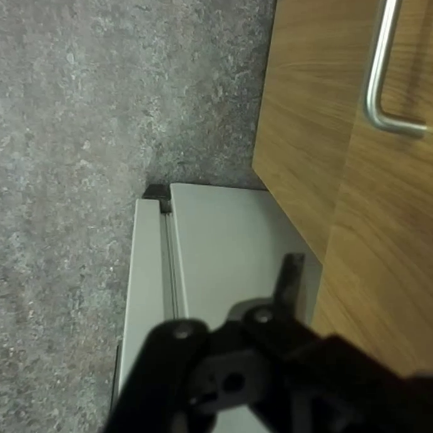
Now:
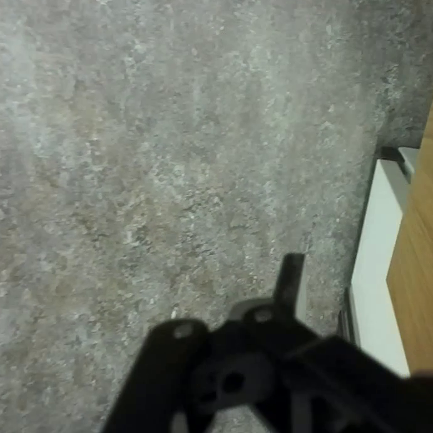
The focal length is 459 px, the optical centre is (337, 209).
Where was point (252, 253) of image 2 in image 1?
[3, 320]
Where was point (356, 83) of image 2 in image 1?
[112, 117]
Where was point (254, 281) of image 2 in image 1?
[11, 353]
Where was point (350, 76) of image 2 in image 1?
[104, 109]
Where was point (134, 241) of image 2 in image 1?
out of view
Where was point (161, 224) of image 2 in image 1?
out of view
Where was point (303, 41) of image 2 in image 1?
[39, 71]
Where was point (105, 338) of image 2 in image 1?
out of view
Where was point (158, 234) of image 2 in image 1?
out of view
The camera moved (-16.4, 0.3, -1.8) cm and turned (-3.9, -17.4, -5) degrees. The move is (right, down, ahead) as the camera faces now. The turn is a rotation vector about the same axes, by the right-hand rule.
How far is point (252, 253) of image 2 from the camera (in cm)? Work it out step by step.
Match in image 1: (3, 320)
Lens distortion: small
Corrected for the turn = (3, 320) rotated by (3.9, 17.4, 5) degrees = (179, 254)
Shift in x = 179 − 252 = -73 px
Pixels from centre = 179 − 337 = -158 px
Depth = (focal length × move right − pixels from centre × move ahead) ÷ shift = (459 × (-16.4) − (-158) × (-1.8)) ÷ (-73) = (-7527.6 − 284.4) ÷ (-73) = -7812 ÷ (-73) = 107.0 cm
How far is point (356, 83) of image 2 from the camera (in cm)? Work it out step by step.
Match in image 1: (112, 117)
Lens distortion: small
Corrected for the turn = (112, 117) rotated by (3.9, 17.4, 5) degrees = (274, 82)
Shift in x = 274 − 356 = -82 px
Pixels from centre = 274 − 337 = -63 px
Depth = (focal length × move right − pixels from centre × move ahead) ÷ shift = (459 × (-16.4) − (-63) × (-1.8)) ÷ (-82) = (-7527.6 − 113.4) ÷ (-82) = -7641 ÷ (-82) = 93.2 cm
